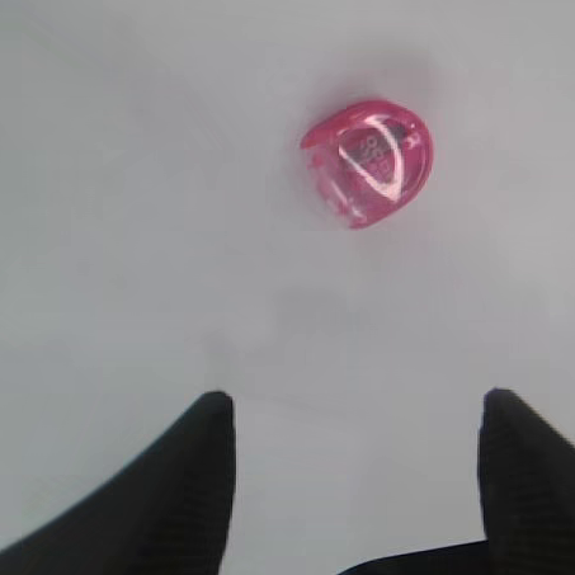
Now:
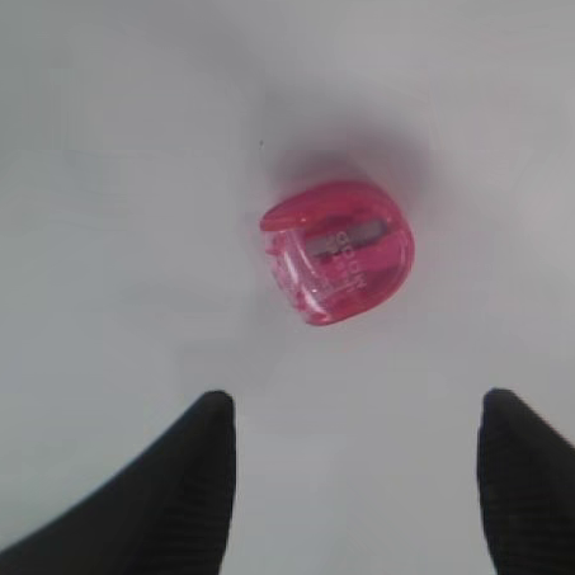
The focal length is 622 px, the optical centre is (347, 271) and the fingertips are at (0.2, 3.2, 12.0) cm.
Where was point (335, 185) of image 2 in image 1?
[360, 103]
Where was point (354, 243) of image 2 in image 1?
[383, 147]
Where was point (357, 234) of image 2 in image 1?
[385, 139]
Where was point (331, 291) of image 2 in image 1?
[366, 195]
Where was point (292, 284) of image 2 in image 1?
[332, 193]
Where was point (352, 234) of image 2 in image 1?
[381, 140]
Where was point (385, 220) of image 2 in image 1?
[407, 125]
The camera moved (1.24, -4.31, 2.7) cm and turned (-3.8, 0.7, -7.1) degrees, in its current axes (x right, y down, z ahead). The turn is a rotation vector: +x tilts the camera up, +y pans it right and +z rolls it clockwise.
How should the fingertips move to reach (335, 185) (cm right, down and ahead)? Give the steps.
Same point in image 1: (360, 103)
Lens distortion: small
With the camera's turn undone = (360, 103) rotated by (3.8, -0.7, 7.1) degrees = (376, 61)
Disparity in y = 61 − 185 = -124 px
Pixels from centre = 61 − 271 = -210 px
Depth = (focal length × move down − pixels from centre × move ahead) / disparity = (622 × (-4.31) − (-210) × 2.7) / (-124) = (-2680.82 − (-567)) / (-124) = -2113.82 / (-124) = 17.0 cm
Right of the camera = (x − centre x) × depth / focal length = (335 − 347) × 17.0 / 622 = -0.3 cm
Down from the camera = (y − centre y) × depth / focal length = (185 − 271) × 17.0 / 622 = -2.4 cm
Offset = (right, down, depth) − fingertips = (-0.3, -2.4, 17.0) − (0.2, 3.2, 12.0) = (-0.5, -5.6, 5.0) cm
Would closing now pinch that exact spot? no
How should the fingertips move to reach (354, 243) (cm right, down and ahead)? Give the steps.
Same point in image 1: (383, 147)
Lens distortion: small
With the camera's turn undone = (383, 147) rotated by (3.8, -0.7, 7.1) degrees = (394, 109)
Disparity in y = 109 − 243 = -134 px
Pixels from centre = 109 − 271 = -162 px
Depth = (focal length × move down − pixels from centre × move ahead) / disparity = (622 × (-4.31) − (-162) × 2.7) / (-134) = (-2680.82 − (-437.4)) / (-134) = -2243.42 / (-134) = 16.7 cm
Right of the camera = (x − centre x) × depth / focal length = (354 − 347) × 16.7 / 622 = 0.2 cm
Down from the camera = (y − centre y) × depth / focal length = (243 − 271) × 16.7 / 622 = -0.8 cm
Offset = (right, down, depth) − fingertips = (0.2, -0.8, 16.7) − (0.2, 3.2, 12.0) = (0.0, -4.0, 4.7) cm
Would closing now pinch that exact spot? no
